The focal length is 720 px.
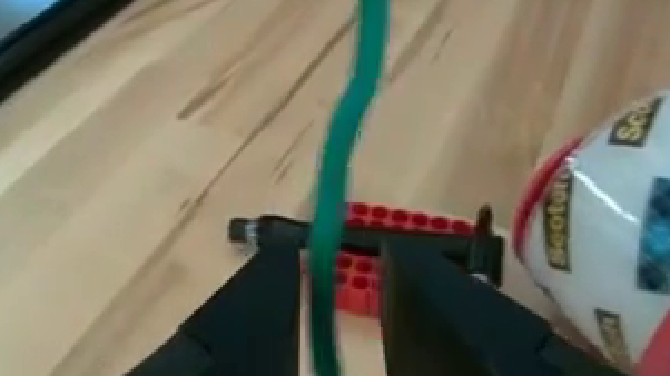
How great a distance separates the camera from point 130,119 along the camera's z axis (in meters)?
0.368

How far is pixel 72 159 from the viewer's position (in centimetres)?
34.3

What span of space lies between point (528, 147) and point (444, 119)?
4.3 cm

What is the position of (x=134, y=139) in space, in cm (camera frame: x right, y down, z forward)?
(-10.2, -2.5, 35.5)

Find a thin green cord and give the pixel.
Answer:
[363,74]

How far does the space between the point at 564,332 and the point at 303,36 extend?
0.762 ft

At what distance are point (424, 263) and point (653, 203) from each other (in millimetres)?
131

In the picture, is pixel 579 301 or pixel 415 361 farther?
pixel 579 301

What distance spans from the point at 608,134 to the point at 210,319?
0.565ft

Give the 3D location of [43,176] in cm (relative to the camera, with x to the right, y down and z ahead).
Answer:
(-14.0, -0.5, 33.3)

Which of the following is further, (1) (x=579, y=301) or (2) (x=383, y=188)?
(2) (x=383, y=188)

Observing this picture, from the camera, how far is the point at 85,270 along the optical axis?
11.45 inches

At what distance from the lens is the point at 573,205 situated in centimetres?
21.7

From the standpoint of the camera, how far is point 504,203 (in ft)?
1.054

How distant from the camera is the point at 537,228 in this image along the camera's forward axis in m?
0.229

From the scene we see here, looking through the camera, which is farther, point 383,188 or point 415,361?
point 383,188

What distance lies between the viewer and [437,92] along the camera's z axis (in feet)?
1.258

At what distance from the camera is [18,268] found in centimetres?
29.1
